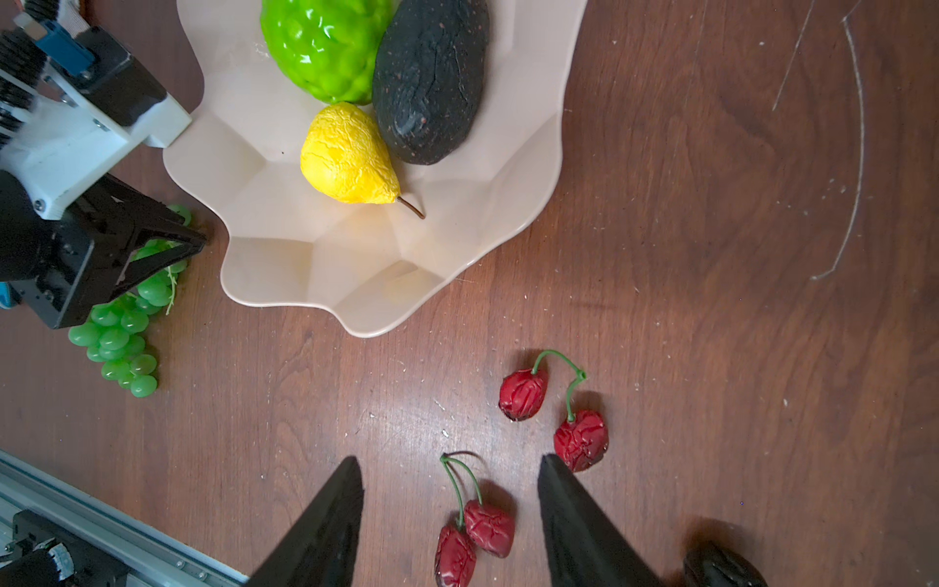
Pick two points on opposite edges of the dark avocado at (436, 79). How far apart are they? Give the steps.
Actual size ~ 5.6 cm
Endpoints: (374, 72), (482, 85)
Size in pixels = sqrt((482 - 374)**2 + (85 - 72)**2) = 109 px
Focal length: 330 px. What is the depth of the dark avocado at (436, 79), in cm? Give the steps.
Depth = focal length * actual size / size in pixels = 330 * 5.6 / 109 = 17.0 cm
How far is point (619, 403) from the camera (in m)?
0.189
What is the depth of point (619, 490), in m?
0.190
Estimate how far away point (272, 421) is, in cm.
27.6
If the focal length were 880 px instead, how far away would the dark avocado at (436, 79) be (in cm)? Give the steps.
Depth = focal length * actual size / size in pixels = 880 * 5.6 / 109 = 45.2 cm
